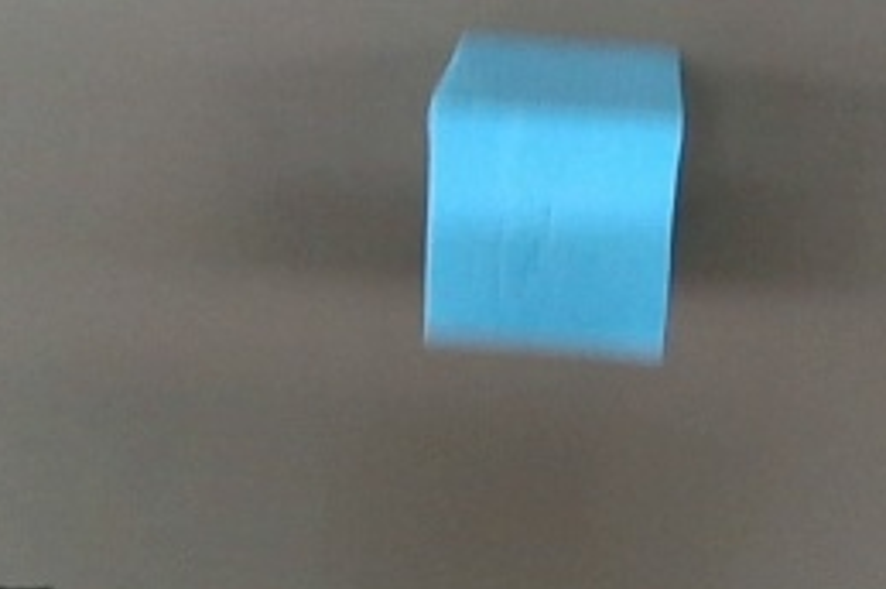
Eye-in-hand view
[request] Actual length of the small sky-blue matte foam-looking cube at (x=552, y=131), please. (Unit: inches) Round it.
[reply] 3 inches
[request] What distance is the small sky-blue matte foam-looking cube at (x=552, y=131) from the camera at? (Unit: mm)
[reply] 307 millimeters
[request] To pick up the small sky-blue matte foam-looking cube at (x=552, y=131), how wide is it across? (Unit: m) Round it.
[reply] 0.06 meters
